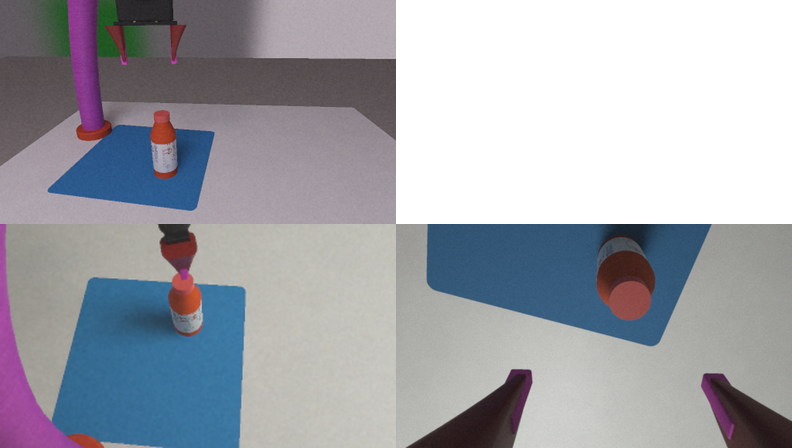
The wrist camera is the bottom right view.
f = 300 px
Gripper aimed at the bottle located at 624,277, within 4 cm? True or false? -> True
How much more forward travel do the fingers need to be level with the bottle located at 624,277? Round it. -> 4 in
